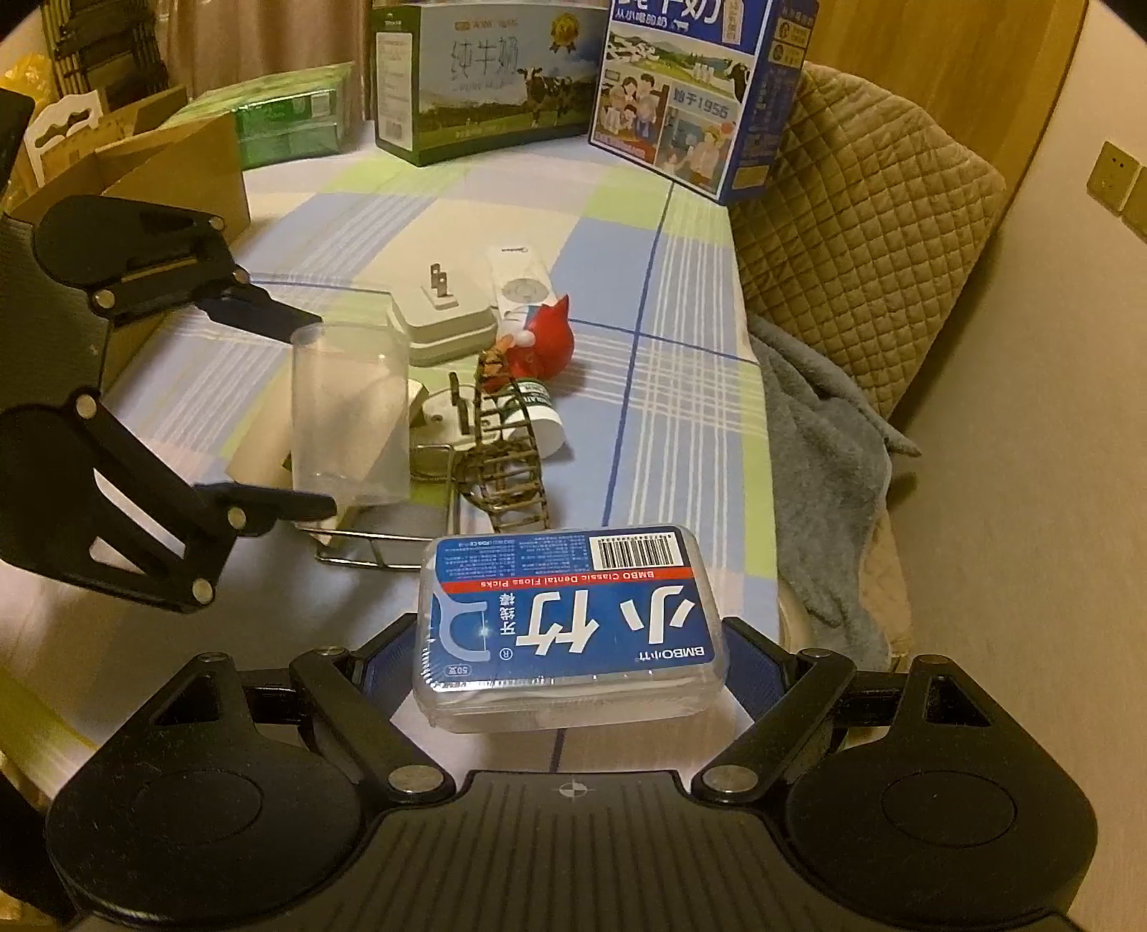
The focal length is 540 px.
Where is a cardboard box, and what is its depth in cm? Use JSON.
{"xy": [699, 82], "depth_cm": 44.1}
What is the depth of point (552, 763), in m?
0.192
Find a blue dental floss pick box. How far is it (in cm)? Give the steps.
Location: (551, 629)
Edge pixels: (418, 637), (720, 620)
Span in the image = sqrt((720 - 418)^2 + (637 - 620)^2) = 302 px
Physical span: about 7.5 cm
Distance from the camera = focal length * physical span / span in the image = 540 * 7.5 / 302 = 13.4 cm
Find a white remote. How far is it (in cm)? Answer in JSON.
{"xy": [520, 273], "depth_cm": 36.3}
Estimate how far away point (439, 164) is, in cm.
52.0
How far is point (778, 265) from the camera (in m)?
0.655
